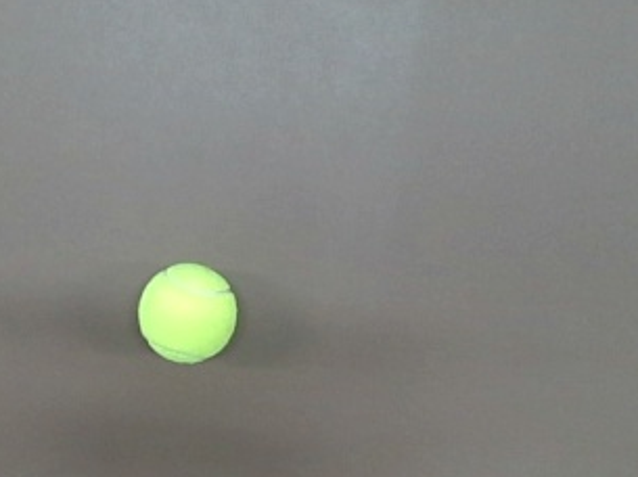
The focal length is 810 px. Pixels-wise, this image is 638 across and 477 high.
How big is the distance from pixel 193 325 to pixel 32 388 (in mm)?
145

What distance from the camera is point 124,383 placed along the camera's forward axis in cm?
56.8

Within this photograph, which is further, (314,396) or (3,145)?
(314,396)

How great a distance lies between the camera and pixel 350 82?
22.14 inches

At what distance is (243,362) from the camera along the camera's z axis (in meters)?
0.577

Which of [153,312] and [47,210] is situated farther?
[47,210]

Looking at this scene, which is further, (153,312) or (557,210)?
(557,210)

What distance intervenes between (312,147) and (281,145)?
0.021 m

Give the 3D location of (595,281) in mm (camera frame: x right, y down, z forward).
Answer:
(190, 32, 599)

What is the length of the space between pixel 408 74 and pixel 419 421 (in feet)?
0.799

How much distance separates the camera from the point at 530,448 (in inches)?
23.97

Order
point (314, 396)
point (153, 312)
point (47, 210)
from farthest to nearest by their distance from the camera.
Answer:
point (314, 396) > point (47, 210) > point (153, 312)

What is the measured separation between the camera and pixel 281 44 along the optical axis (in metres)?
0.554

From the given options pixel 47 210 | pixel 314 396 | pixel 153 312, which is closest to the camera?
pixel 153 312

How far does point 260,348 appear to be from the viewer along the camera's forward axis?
57.7cm

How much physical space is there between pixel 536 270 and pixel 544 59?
5.57 inches

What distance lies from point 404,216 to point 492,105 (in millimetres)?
92

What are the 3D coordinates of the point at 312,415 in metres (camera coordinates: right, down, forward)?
(-0.005, 0.129, 0.587)

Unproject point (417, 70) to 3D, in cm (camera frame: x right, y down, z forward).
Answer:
(6.2, -11.0, 56.7)

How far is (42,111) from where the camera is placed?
53.9cm

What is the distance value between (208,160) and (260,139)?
0.125 ft

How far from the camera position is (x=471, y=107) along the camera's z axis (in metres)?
0.574

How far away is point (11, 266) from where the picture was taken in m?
0.548
